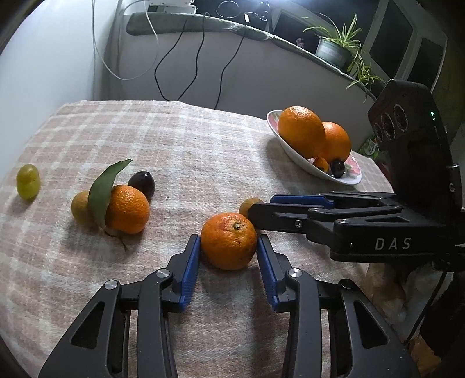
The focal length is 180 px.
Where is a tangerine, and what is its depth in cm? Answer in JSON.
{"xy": [228, 236], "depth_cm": 10.4}
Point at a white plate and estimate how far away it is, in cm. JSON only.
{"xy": [352, 176], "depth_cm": 22.6}
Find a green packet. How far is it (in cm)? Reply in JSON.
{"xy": [370, 150], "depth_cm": 71.5}
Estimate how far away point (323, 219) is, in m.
0.092
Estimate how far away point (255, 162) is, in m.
0.217
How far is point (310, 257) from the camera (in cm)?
14.4
